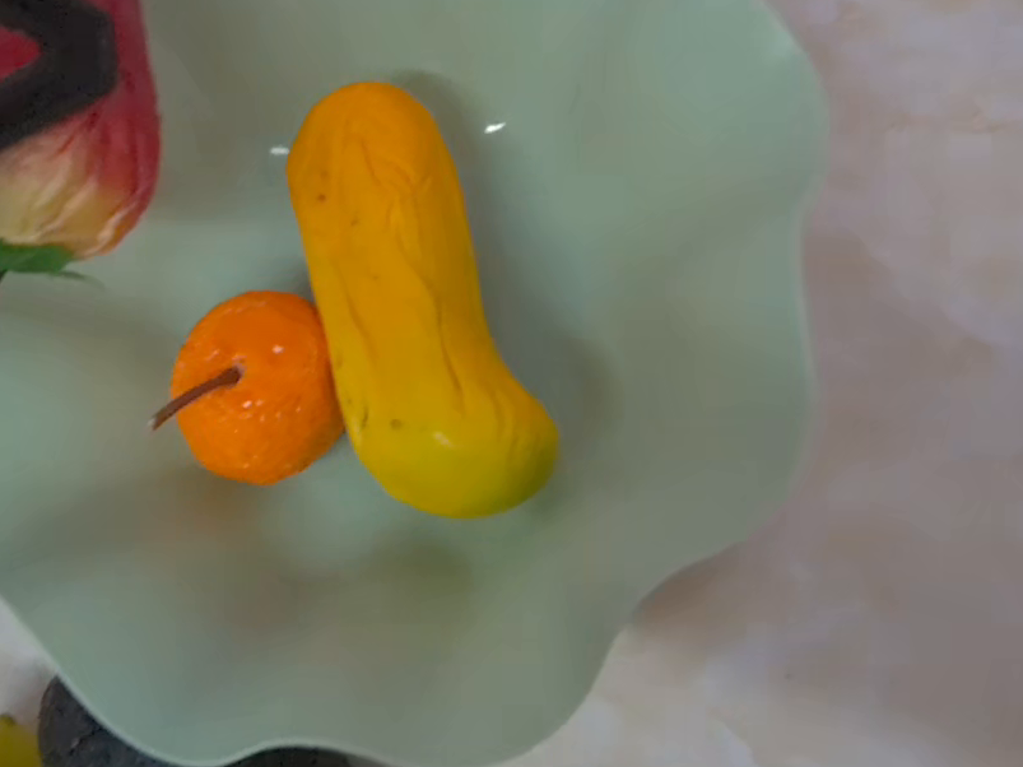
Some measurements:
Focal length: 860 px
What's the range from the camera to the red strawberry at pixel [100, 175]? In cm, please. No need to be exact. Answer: About 18 centimetres.
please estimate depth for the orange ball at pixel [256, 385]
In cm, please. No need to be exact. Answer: The depth is 22 centimetres.
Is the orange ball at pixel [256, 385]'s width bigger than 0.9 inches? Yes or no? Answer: Yes
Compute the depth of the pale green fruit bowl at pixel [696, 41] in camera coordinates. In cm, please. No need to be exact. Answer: Maybe 20 centimetres.
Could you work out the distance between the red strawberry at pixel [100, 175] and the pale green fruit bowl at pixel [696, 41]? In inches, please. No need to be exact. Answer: Around 5 inches.
